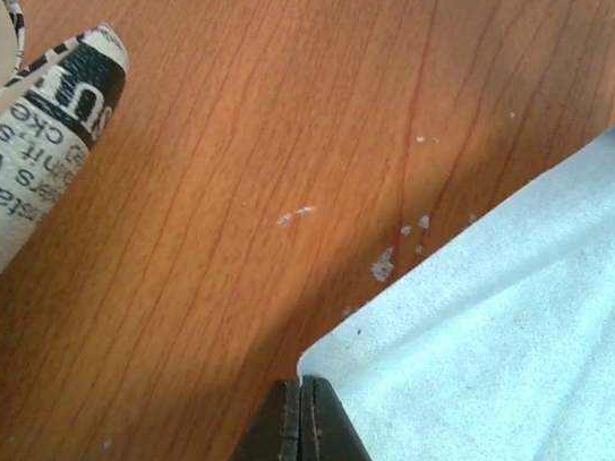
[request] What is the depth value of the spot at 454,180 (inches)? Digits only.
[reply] 4.8
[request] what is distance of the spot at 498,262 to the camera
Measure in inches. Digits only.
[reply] 4.3
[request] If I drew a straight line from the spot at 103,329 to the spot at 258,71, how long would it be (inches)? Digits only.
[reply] 3.2
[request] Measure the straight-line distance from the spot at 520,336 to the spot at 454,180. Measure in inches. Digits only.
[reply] 1.7
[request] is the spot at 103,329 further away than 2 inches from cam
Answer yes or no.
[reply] Yes.
